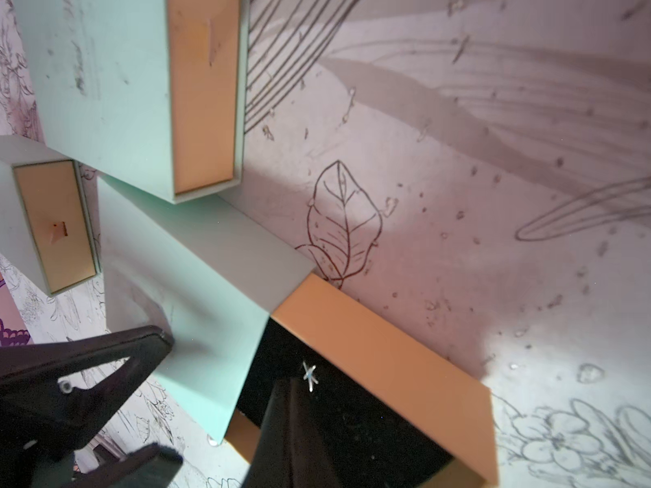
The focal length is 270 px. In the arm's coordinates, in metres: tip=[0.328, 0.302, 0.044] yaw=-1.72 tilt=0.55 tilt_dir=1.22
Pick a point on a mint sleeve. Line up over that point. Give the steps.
Mint sleeve: pixel (202, 303)
Going straight down, the gripper lands at: (330, 335)
Offset right in the image ≈ -0.038 m
Offset up in the image ≈ 0.024 m
Image right, in the arm's axes = (cos(yaw), sin(yaw)) = (cos(-1.72), sin(-1.72)) = (-0.149, -0.989)
Image up, in the arm's axes = (-sin(yaw), cos(yaw)) = (0.989, -0.149)
Move = offset right × image right + offset up × image up = -0.038 × (-0.149, -0.989) + 0.024 × (0.989, -0.149) = (0.029, 0.034) m
New position = tip + move = (0.328, 0.302) + (0.029, 0.034) = (0.357, 0.336) m
Distance to move = √(0.029² + 0.034²) = 0.045 m
Already lined up (within 0.02 m)? 0.045 ≥ 0.02, so no
